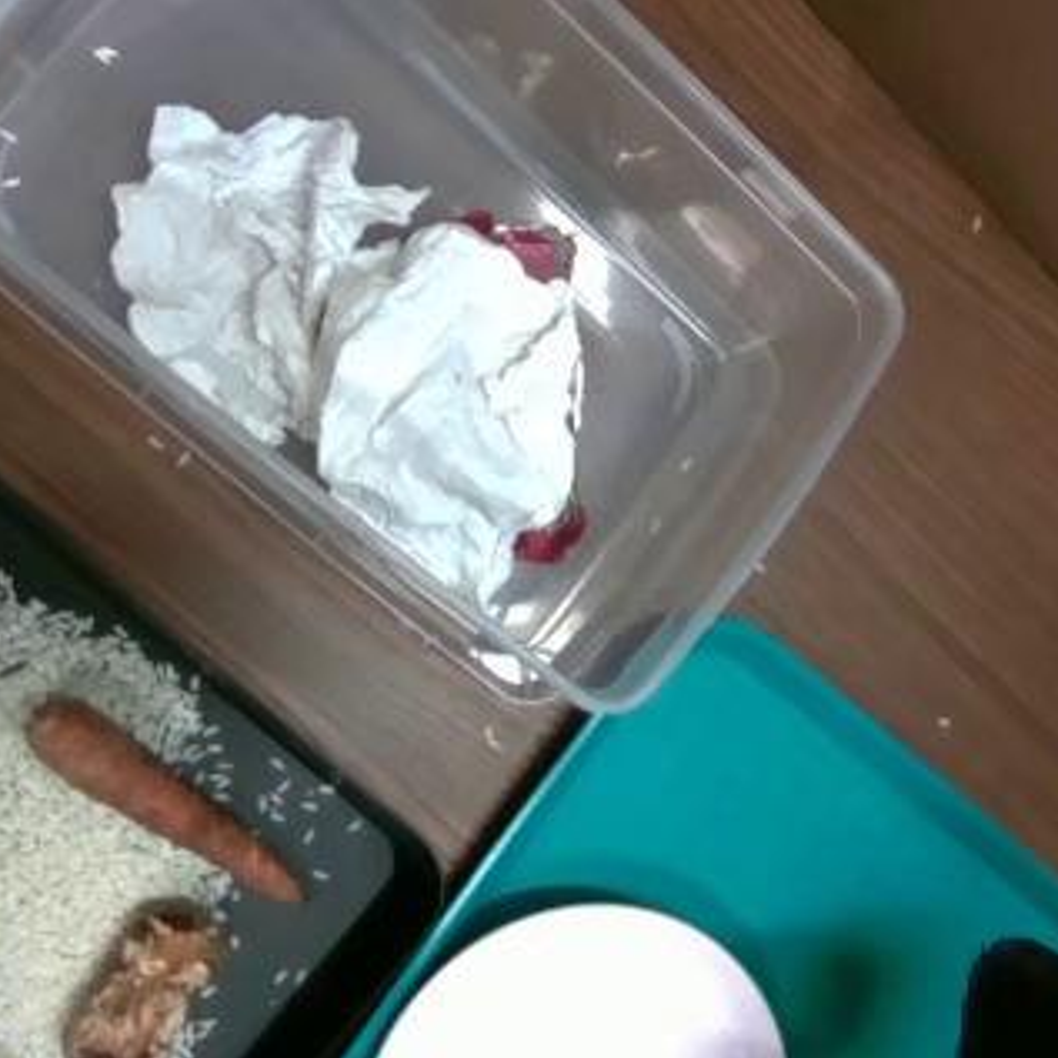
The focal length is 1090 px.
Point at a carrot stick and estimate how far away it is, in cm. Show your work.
Pixel: (88, 749)
Edges: (34, 714), (303, 893)
Apparent span = √((303 - 34)² + (893 - 714)²) = 323 px
True span ≈ 12.1 cm
Distance = focal length · true span / apparent span = 1090 · 12.1 / 323 = 40.8 cm
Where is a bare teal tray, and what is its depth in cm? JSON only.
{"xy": [732, 809], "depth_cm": 47.4}
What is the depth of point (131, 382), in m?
0.408
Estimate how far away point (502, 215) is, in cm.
44.3
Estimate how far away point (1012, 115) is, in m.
0.455
